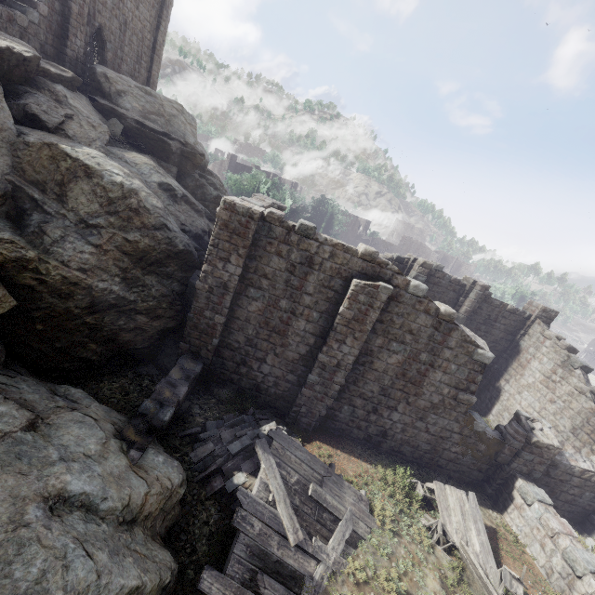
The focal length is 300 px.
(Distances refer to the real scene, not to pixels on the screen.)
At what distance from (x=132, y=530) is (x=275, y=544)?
10.7 ft

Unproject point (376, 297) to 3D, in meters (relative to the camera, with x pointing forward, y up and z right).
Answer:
(10.26, -0.02, 2.74)

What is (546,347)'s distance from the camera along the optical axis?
1853cm

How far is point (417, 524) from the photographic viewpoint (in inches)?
393

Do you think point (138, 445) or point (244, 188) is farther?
point (244, 188)

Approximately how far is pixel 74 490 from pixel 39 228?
7.12 meters

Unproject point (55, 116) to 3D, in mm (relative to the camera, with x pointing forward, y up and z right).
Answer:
(10305, 6263, -8389)

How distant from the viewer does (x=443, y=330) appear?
1096 cm

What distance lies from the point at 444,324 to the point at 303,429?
6.86 meters

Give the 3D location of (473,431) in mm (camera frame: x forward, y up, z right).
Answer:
(12273, -5542, 7268)

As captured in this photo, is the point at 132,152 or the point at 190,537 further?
the point at 132,152

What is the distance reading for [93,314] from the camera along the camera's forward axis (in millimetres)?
9680

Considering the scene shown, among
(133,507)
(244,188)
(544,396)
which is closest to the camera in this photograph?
(133,507)

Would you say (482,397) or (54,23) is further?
(482,397)

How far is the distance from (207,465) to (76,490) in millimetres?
3848

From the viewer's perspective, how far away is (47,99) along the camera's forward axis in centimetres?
1087

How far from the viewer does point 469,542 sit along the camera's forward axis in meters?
9.65

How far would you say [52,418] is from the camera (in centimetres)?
697

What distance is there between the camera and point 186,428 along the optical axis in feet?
32.7

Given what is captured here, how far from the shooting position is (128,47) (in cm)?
2030

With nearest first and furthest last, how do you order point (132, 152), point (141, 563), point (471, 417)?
point (141, 563)
point (471, 417)
point (132, 152)

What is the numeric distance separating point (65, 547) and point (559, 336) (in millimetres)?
24044

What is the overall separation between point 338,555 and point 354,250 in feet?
28.7
